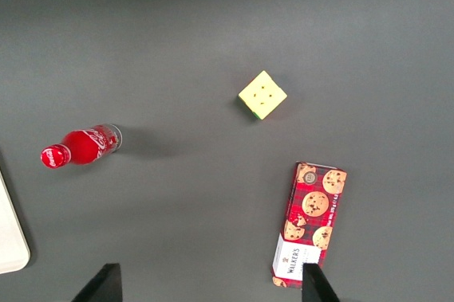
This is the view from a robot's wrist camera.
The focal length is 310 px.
What's the grasp width for the red box (cm)?
Answer:
9.0
will need to grip the colourful cube at column 262, row 96, how wide is it
Measure in cm.
Answer:
5.6
What distance is there between the bottle at column 86, row 145 and the colourful cube at column 262, row 96 (cm)?
Answer:
27.2
I need the length of the red box. Measure in cm.
Answer:
23.8
I'm trying to tell which is farther from the camera, the bottle or the red box.
Answer:
red box
Compute the depth of the colourful cube at column 262, row 96 in camera coordinates. Measure in cm.
Answer:
48.9
